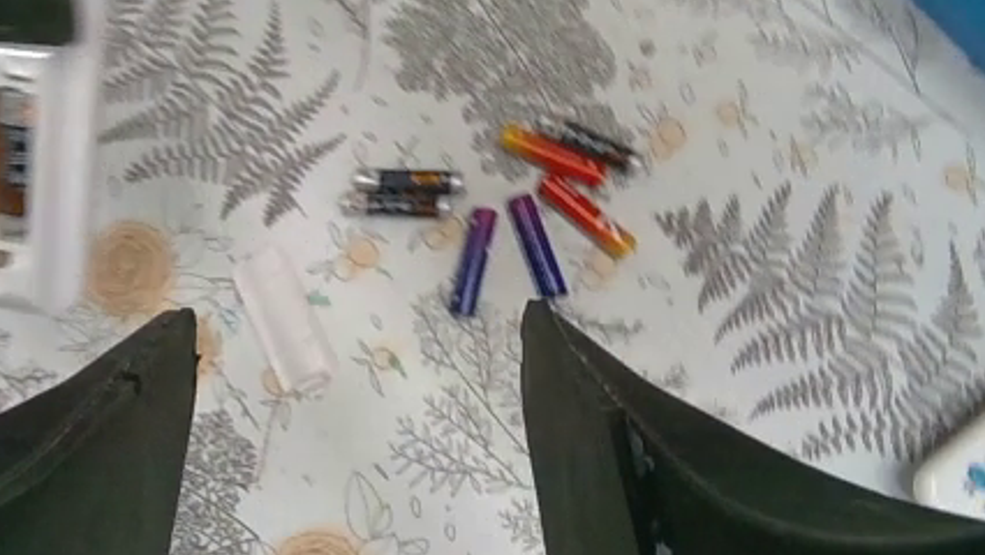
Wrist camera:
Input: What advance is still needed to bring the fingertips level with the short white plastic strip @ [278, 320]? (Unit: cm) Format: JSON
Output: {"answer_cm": 12.0}
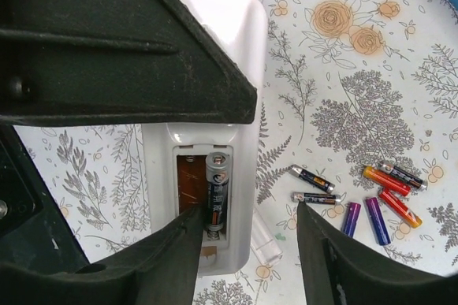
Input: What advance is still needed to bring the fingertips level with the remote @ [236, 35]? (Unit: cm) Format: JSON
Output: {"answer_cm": 2.4}
